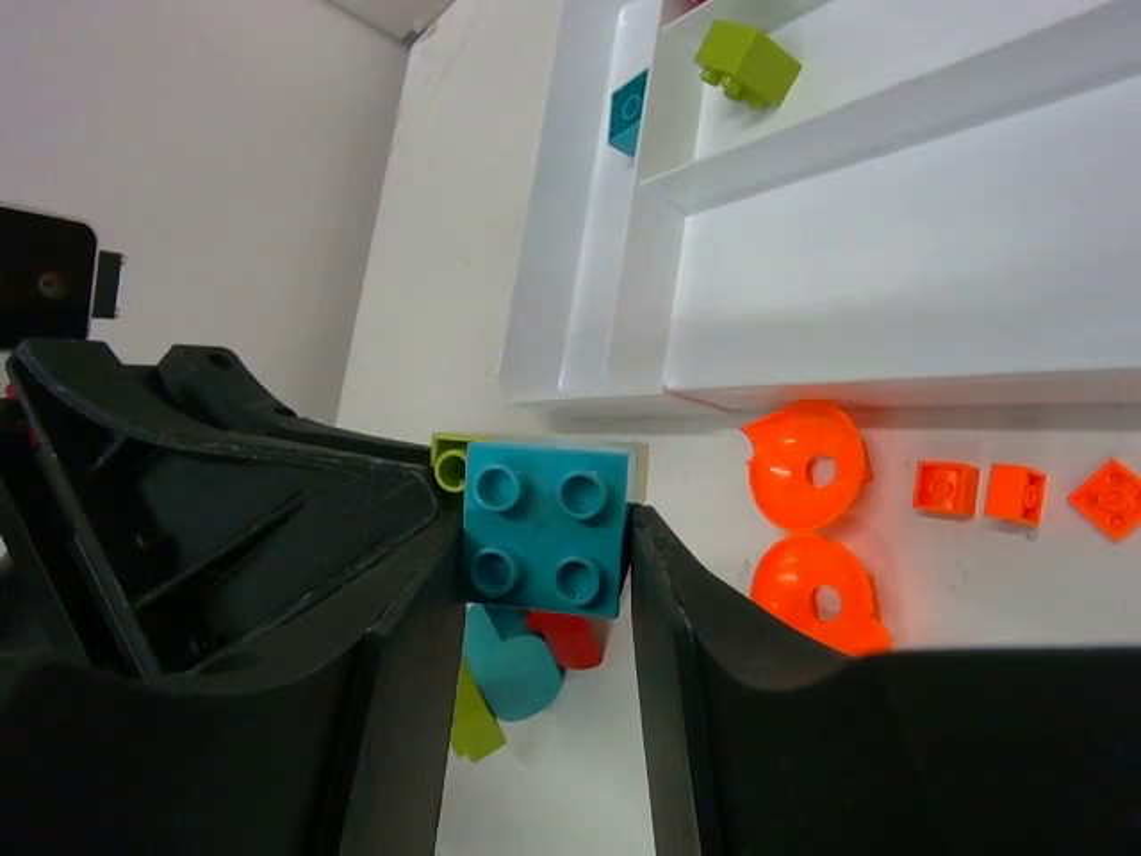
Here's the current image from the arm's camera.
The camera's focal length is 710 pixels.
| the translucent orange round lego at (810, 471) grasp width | 4.5 centimeters |
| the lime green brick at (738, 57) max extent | 4.3 centimeters |
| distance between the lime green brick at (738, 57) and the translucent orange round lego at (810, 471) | 17.4 centimeters |
